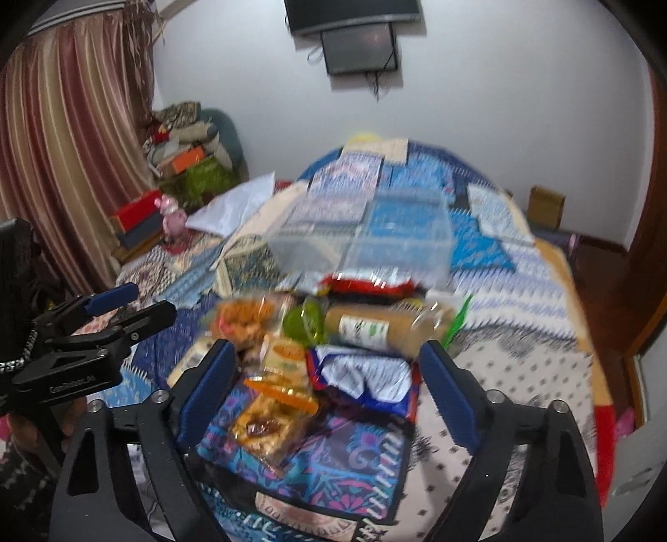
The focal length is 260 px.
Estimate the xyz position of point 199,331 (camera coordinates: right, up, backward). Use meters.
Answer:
(-0.174, -0.075, -0.319)

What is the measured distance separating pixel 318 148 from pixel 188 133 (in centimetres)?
93.7

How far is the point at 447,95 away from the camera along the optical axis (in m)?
1.019

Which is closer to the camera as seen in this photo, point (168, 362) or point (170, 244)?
point (168, 362)

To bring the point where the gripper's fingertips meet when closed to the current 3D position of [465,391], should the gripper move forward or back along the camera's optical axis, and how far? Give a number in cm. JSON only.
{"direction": "back", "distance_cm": 5.9}

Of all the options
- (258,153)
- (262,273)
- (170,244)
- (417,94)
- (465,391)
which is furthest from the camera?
(258,153)

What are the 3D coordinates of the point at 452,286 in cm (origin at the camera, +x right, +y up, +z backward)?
(17.1, -1.3, -32.0)

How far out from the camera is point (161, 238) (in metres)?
1.042

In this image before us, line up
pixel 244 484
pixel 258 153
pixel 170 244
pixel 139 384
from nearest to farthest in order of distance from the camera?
pixel 244 484
pixel 139 384
pixel 170 244
pixel 258 153

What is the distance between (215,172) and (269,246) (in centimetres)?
150.4

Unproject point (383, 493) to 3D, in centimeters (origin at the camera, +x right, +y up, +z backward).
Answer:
(4.4, -16.5, -14.1)

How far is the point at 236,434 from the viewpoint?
0.565 feet

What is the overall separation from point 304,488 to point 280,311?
197 mm

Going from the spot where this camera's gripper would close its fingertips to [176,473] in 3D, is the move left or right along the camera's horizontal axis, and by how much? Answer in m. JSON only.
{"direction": "left", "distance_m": 0.036}

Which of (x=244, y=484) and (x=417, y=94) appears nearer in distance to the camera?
(x=244, y=484)

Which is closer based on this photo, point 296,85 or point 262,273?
point 262,273

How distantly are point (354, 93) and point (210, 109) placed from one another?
42.71 inches

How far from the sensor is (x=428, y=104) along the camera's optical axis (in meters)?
1.097

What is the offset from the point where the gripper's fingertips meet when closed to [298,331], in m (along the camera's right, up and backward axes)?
(-0.029, -0.019, -0.128)

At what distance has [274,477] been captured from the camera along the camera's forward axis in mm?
162

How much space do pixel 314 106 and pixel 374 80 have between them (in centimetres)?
39.9

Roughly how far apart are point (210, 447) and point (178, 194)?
1753 mm

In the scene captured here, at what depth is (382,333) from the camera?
209mm

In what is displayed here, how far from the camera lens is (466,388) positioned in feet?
0.235

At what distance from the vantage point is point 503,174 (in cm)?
117.1

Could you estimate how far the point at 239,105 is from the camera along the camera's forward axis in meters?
1.431

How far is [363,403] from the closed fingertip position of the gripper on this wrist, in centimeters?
8.3
